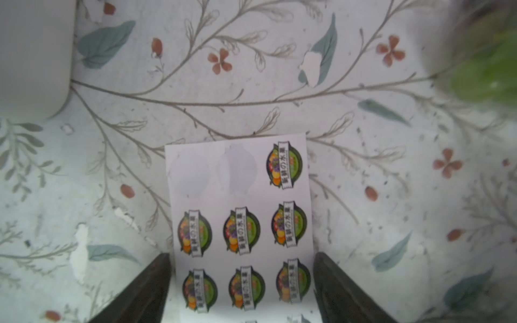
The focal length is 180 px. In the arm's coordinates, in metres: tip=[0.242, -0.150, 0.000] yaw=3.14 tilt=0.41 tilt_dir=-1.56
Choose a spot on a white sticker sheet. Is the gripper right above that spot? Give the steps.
White sticker sheet: pixel (237, 218)
Where the gripper would land: (246, 261)
Offset right in the picture ≈ -0.004 m
Offset up in the picture ≈ 0.022 m
Picture right, in the arm's axes = (cos(yaw), sin(yaw)) = (cos(3.14), sin(3.14)) = (-1.000, 0.002)
Picture up, in the arm's axes = (-sin(yaw), cos(yaw)) = (-0.002, -1.000)
Move = offset right * picture right + offset up * picture up = -0.004 * (-1.000, 0.002) + 0.022 * (-0.002, -1.000) = (0.004, -0.022) m
Target = tip + move = (0.242, -0.150) + (0.004, -0.022) = (0.246, -0.172) m
Distance to move = sqrt(0.004^2 + (-0.022)^2) = 0.022 m
Lined up (within 0.02 m)? 0.022 >= 0.02, so no
